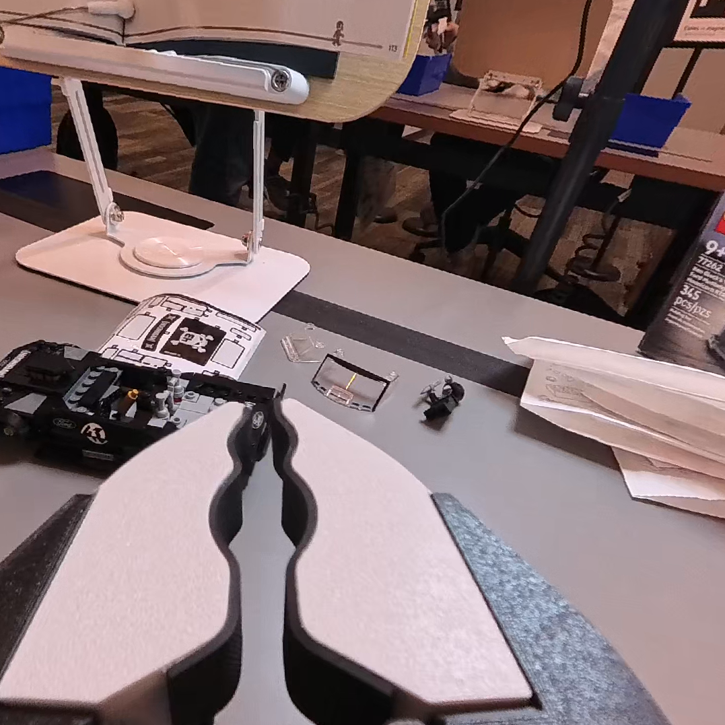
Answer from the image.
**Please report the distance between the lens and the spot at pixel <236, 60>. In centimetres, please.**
35.6

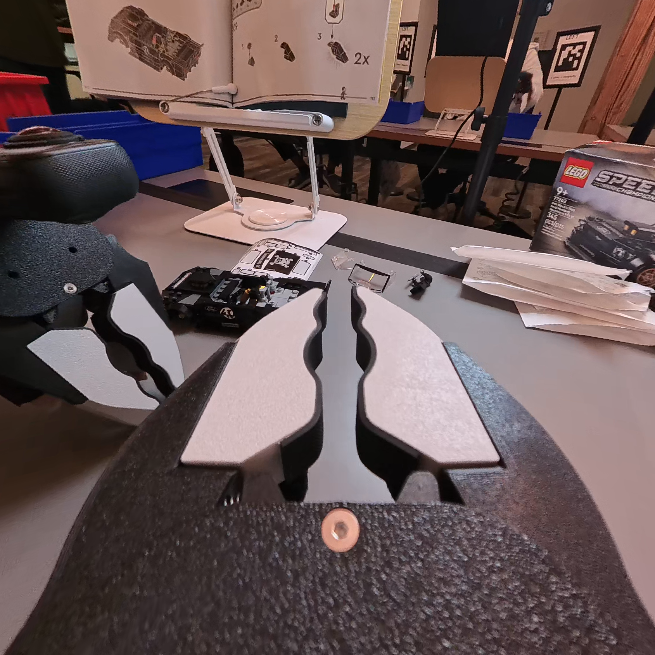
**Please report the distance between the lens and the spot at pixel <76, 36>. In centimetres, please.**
35.2

